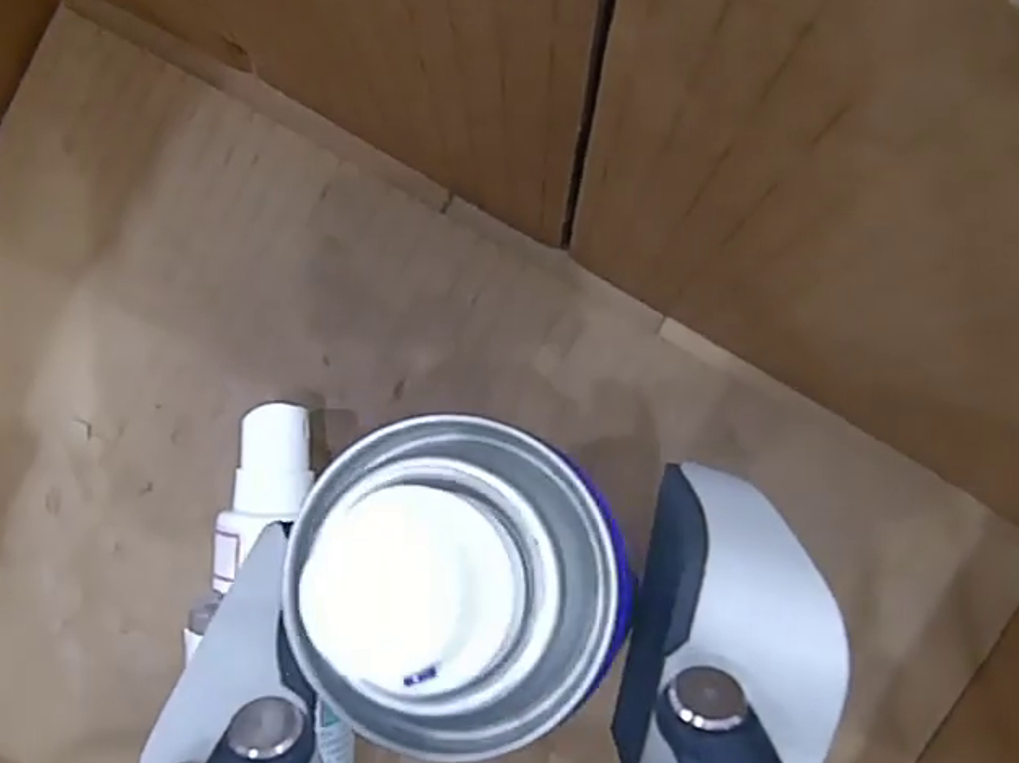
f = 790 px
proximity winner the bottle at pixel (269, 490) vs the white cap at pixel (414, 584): the white cap
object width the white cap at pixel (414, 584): 2.4cm
